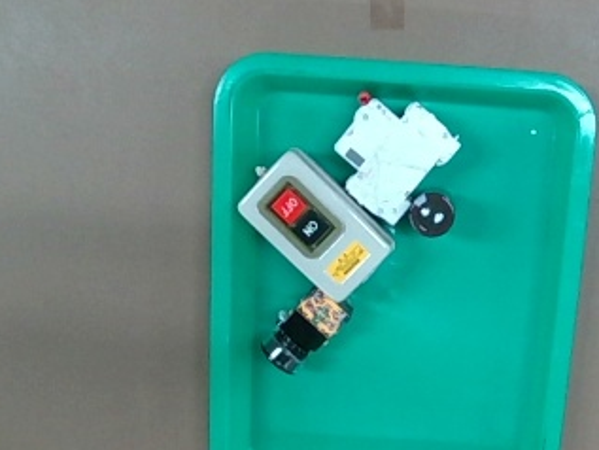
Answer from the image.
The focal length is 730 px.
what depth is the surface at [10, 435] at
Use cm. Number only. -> 61.7
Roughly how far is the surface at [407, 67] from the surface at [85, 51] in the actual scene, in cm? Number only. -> 23.2
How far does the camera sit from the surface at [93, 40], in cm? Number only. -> 56.4
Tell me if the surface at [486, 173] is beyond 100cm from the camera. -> no
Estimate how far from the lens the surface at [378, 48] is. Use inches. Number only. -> 20.8
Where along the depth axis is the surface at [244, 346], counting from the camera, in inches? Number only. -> 22.0
